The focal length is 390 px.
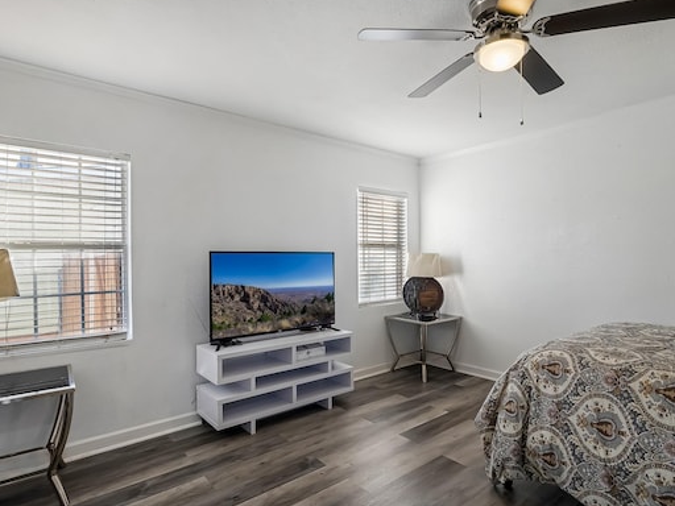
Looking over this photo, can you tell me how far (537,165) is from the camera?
3824 millimetres

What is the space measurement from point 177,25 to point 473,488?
299 cm

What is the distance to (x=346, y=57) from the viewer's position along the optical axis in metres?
2.39

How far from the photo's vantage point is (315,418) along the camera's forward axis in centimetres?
314

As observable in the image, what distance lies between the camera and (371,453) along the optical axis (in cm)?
258

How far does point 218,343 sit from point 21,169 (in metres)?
1.70

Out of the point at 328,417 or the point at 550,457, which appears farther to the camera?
the point at 328,417

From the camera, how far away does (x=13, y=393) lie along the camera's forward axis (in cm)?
199

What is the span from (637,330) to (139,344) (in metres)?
3.46

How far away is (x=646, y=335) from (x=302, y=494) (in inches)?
90.8

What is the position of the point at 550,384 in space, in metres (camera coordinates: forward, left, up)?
(2.02, -1.11, -0.69)

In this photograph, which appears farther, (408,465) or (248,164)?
(248,164)

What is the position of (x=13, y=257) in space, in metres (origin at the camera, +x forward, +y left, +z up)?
(2.40, 2.00, -0.03)

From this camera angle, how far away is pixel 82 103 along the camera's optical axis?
262cm

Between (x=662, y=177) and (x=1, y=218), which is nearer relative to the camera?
(x=1, y=218)

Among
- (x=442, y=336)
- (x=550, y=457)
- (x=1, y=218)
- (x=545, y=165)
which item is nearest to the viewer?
(x=550, y=457)

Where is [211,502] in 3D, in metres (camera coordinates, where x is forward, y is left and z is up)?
(2.07, 0.68, -1.35)

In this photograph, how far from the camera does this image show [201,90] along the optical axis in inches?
111

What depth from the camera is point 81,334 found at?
260 cm

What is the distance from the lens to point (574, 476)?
1893 mm

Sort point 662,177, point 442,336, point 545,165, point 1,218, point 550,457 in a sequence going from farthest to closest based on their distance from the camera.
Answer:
1. point 442,336
2. point 545,165
3. point 662,177
4. point 1,218
5. point 550,457

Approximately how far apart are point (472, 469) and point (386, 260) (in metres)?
2.61

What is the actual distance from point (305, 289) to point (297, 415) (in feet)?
3.51
